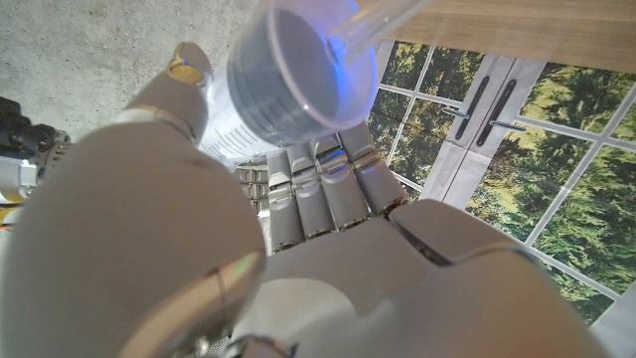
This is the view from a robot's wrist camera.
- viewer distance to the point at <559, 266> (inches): 15.4
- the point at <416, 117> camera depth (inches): 22.6
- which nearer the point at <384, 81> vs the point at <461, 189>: point at <461, 189>
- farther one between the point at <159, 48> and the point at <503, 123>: point at <159, 48>
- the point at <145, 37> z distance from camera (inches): 23.0
